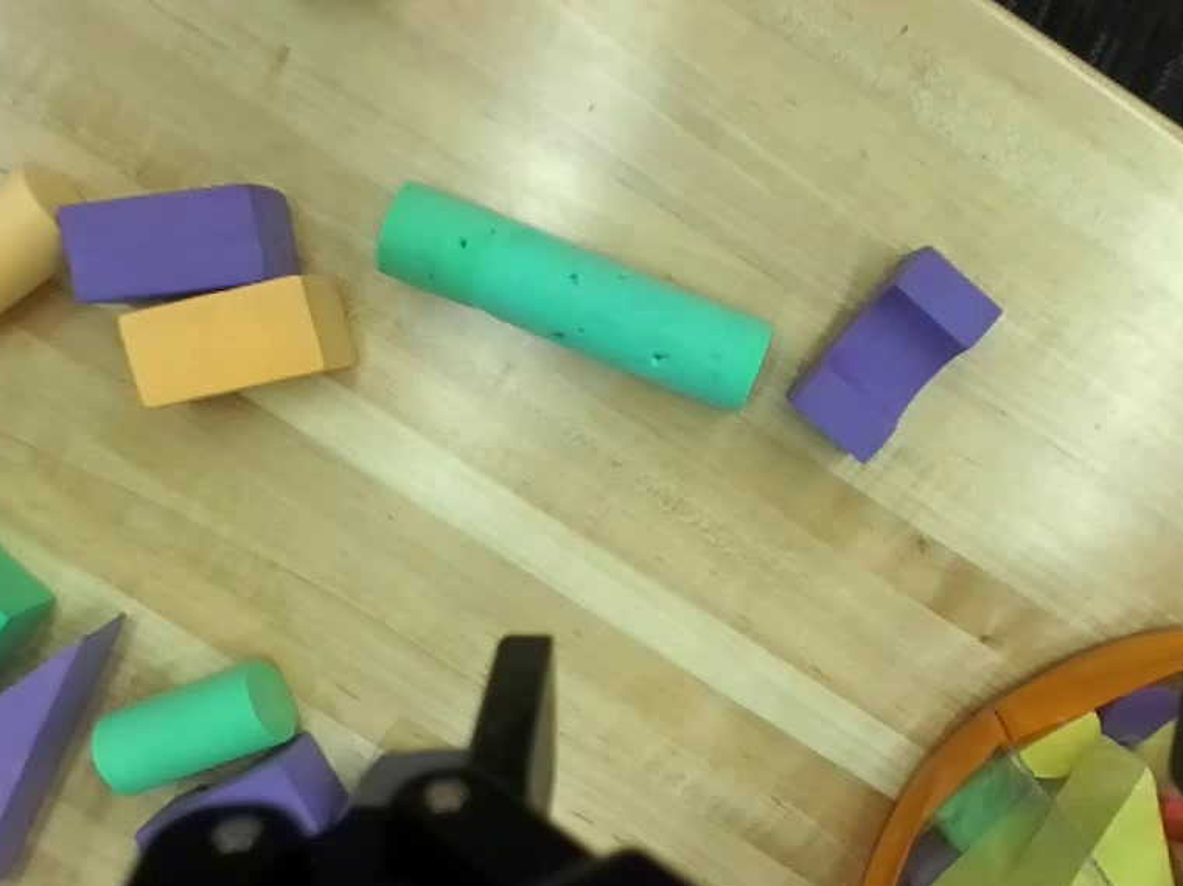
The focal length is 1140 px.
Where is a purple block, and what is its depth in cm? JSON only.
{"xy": [157, 246], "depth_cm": 44.3}
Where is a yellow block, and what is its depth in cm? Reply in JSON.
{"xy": [247, 336], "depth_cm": 44.8}
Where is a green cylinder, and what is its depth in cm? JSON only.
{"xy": [454, 251], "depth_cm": 44.2}
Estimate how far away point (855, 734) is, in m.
0.495
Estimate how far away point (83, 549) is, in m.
0.500
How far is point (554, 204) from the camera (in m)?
0.464
